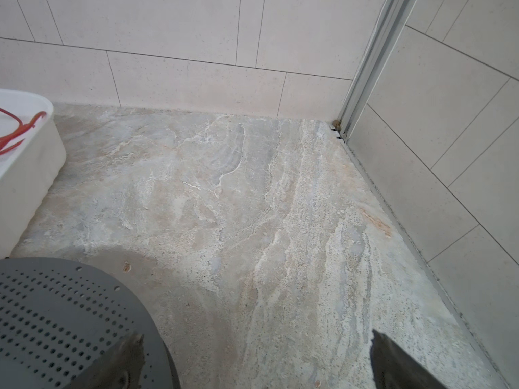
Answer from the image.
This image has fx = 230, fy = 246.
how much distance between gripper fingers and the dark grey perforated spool Approx. 129 millimeters
